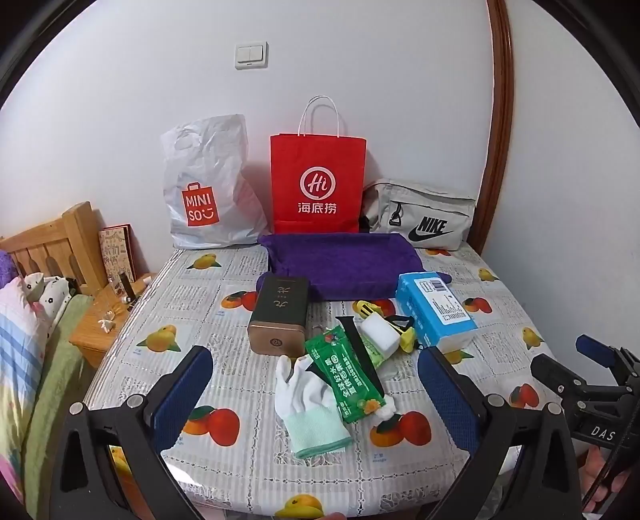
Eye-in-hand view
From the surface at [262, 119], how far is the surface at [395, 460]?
774 mm
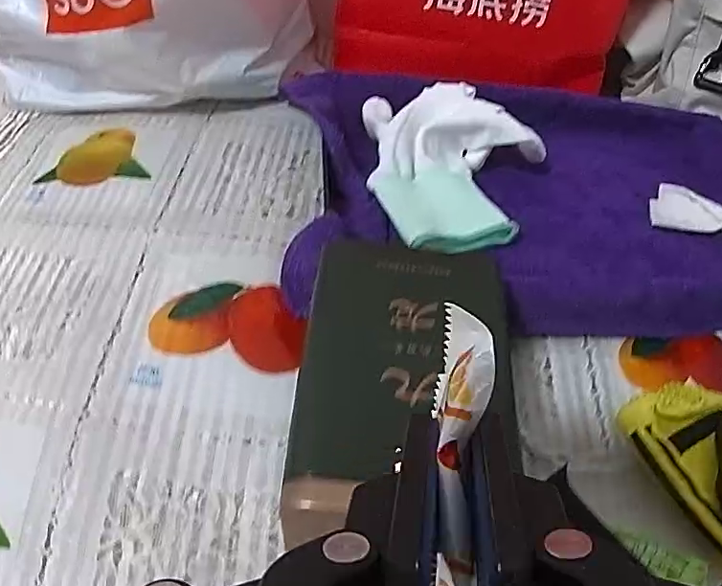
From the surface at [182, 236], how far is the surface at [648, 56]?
405 mm
